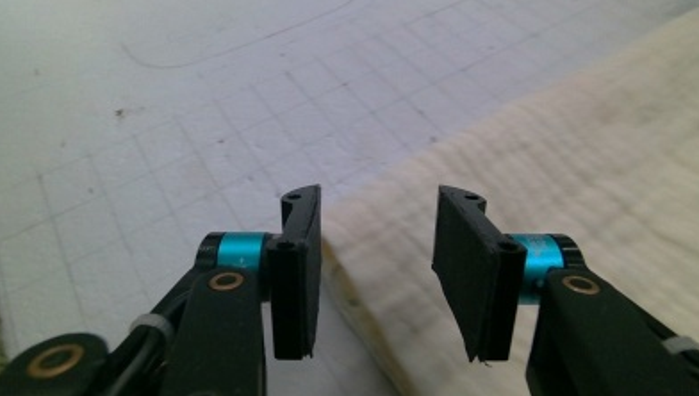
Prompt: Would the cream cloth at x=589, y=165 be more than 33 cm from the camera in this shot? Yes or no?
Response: no

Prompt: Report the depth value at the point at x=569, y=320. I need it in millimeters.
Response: 60 mm

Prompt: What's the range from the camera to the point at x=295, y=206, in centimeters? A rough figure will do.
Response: 9 cm

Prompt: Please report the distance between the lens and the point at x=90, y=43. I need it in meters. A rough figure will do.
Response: 0.20 m

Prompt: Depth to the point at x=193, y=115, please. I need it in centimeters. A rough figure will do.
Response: 18 cm

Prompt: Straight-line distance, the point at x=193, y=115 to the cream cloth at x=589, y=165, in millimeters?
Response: 182 mm

